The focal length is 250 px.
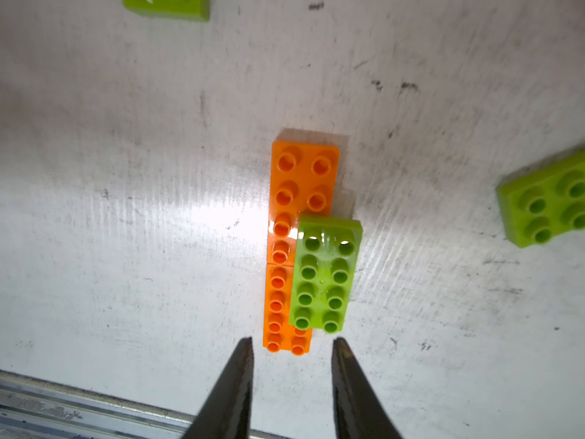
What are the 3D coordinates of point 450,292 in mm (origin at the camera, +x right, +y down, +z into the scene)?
(101, 43, 158)

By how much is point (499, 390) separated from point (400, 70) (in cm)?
22.9

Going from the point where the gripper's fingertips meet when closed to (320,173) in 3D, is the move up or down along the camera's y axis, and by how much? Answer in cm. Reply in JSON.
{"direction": "up", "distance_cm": 7.0}

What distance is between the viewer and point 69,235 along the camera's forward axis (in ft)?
0.491

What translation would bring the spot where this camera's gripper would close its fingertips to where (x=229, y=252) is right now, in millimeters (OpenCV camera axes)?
(-38, -31, 55)

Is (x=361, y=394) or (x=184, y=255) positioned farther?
(x=184, y=255)

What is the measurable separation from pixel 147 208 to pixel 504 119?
192 mm

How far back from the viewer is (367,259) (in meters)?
0.151

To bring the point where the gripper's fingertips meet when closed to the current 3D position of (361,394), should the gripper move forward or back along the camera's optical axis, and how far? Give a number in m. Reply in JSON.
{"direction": "back", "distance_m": 0.026}

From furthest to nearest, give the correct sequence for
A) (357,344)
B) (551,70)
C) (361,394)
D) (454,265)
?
(357,344), (454,265), (551,70), (361,394)

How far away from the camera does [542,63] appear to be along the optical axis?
0.363 ft

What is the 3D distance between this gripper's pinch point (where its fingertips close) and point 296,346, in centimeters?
6.4

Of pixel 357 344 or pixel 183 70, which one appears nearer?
pixel 183 70

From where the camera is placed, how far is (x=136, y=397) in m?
0.212

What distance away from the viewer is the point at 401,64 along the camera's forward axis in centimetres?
11.2

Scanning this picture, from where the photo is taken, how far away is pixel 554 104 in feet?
0.383

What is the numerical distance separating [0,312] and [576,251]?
15.12 inches

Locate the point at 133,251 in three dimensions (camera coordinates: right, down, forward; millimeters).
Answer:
(-100, 19, 153)

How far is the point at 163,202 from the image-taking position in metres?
0.140

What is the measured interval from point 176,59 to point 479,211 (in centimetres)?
17.2

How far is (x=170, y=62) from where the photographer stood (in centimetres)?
11.3

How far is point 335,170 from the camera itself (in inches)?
4.57

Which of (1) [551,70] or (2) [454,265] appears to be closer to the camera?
(1) [551,70]

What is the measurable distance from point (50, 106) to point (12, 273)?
115 mm

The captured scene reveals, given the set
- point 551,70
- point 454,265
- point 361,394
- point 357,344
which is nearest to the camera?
point 361,394

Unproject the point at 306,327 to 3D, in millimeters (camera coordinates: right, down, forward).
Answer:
(8, 57, 140)

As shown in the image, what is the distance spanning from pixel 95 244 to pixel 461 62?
219 mm
